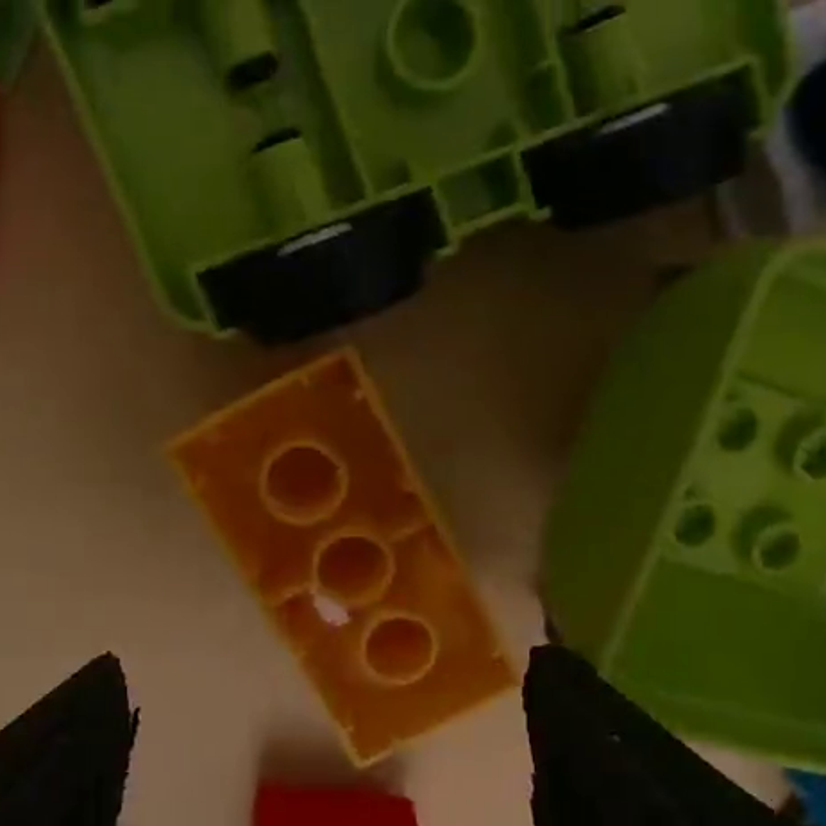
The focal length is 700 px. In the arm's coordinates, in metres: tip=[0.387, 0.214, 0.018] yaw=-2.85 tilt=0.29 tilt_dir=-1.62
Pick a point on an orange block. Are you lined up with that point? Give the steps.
Orange block: at (354, 617)
Where the gripper would land: (319, 623)
Offset right in the picture ≈ 0.007 m
Offset up in the picture ≈ 0.001 m
Picture right, in the arm's axes = (cos(yaw), sin(yaw)) = (cos(-2.85), sin(-2.85)) = (-0.958, -0.287)
Picture up, in the arm's axes = (-sin(yaw), cos(yaw)) = (0.287, -0.958)
Move = offset right · picture right + offset up · picture up = 0.007 · (-0.958, -0.287) + 0.001 · (0.287, -0.958) = (-0.006, -0.003) m
Goal = tip + move = (0.387, 0.214) + (-0.006, -0.003) = (0.381, 0.211) m
Distance to move = √((-0.006)² + (-0.003)²) = 0.007 m
Lined up (within 0.02 m)? 0.007 < 0.02, so yes
